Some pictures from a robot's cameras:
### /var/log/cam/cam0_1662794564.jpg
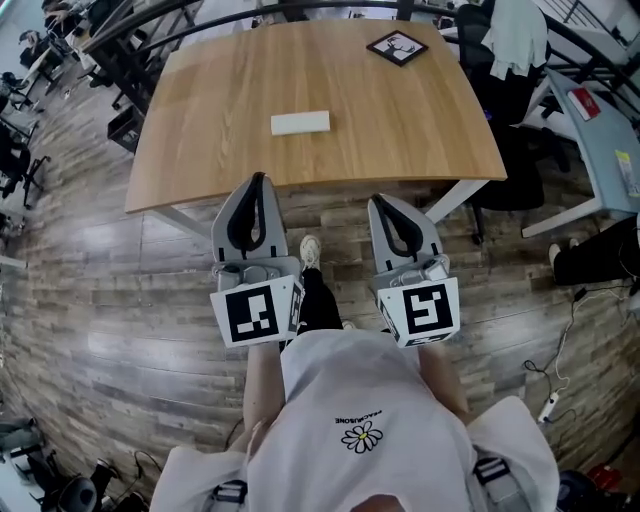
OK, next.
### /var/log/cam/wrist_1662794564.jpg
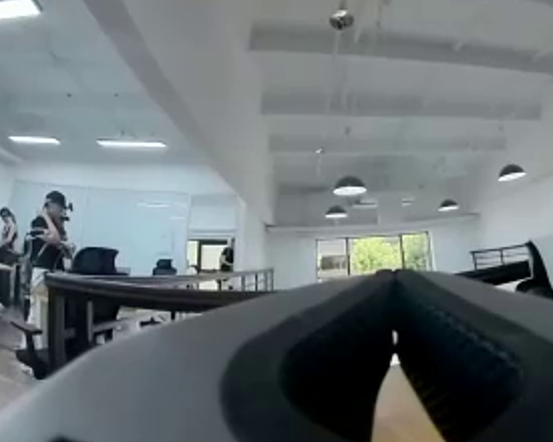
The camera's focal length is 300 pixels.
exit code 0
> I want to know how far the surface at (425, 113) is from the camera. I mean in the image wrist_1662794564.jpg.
4.31 m
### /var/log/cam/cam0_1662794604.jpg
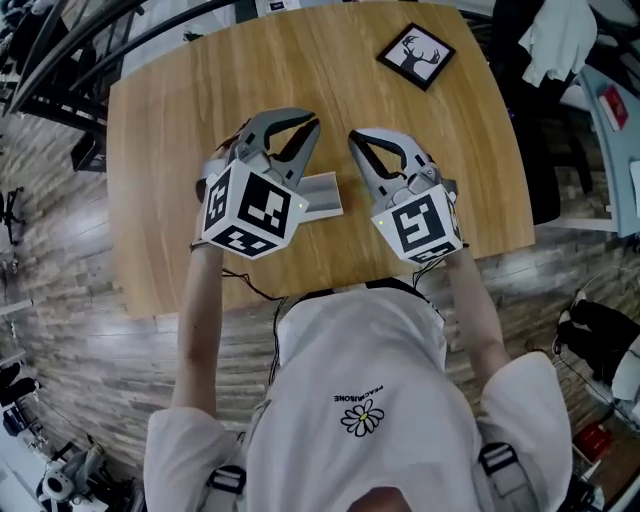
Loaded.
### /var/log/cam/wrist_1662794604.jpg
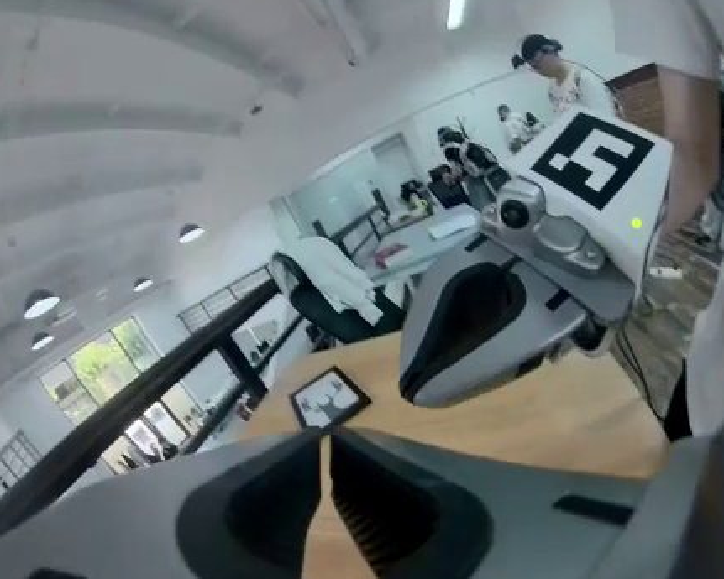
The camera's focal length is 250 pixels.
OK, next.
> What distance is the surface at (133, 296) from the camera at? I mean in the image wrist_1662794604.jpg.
4.63 m
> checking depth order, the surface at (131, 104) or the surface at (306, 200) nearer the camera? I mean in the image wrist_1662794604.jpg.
the surface at (131, 104)
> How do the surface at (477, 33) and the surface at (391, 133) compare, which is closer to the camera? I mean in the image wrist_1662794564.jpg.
the surface at (477, 33)
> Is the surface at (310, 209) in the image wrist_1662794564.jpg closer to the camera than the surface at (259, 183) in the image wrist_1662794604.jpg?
no
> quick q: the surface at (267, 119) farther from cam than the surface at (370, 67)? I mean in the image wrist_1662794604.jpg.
yes
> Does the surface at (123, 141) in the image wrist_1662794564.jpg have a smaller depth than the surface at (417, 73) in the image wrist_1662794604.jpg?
no
